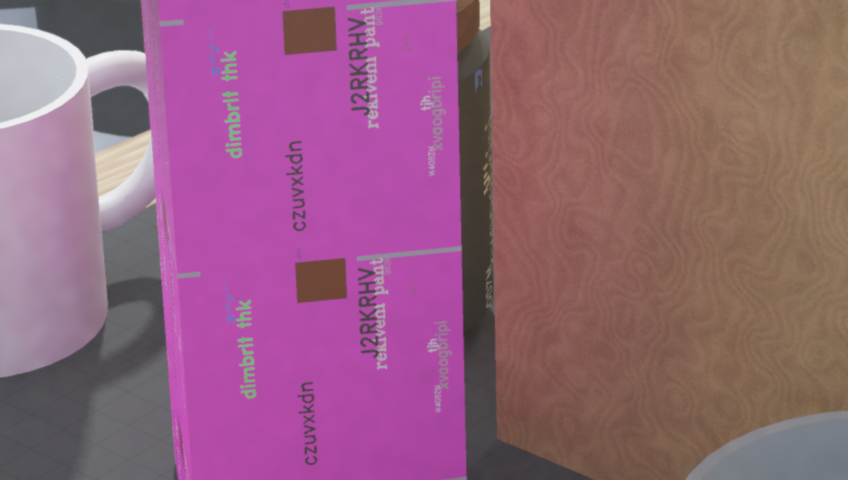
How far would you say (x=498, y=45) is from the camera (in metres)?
0.78

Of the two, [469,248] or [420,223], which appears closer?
[420,223]

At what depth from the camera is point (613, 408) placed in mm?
800

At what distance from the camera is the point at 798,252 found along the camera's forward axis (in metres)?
0.74

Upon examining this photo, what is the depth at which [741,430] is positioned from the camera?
2.539 ft

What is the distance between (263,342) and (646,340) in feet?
0.35

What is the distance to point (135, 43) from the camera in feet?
7.79

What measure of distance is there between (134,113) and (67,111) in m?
1.56

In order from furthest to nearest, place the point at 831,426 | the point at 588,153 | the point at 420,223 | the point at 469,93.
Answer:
the point at 469,93 > the point at 588,153 > the point at 420,223 > the point at 831,426

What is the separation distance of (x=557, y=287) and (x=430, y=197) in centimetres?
8.9

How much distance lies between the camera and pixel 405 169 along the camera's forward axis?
712 millimetres

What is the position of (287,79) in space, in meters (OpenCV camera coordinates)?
(-0.030, -0.035, 0.697)

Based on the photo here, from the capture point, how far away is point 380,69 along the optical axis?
27.55 inches

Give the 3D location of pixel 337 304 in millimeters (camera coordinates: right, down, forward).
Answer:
(-20, 15, 726)

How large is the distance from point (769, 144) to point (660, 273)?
0.178 ft

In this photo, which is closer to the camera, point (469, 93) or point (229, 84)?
point (229, 84)

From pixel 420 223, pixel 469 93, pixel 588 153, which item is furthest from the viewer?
pixel 469 93

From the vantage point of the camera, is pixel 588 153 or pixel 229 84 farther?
pixel 588 153

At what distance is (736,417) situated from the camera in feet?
2.54

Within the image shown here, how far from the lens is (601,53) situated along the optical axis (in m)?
0.76

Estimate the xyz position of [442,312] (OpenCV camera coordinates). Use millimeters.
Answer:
(4, 17, 732)

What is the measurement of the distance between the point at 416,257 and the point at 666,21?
3.22 inches
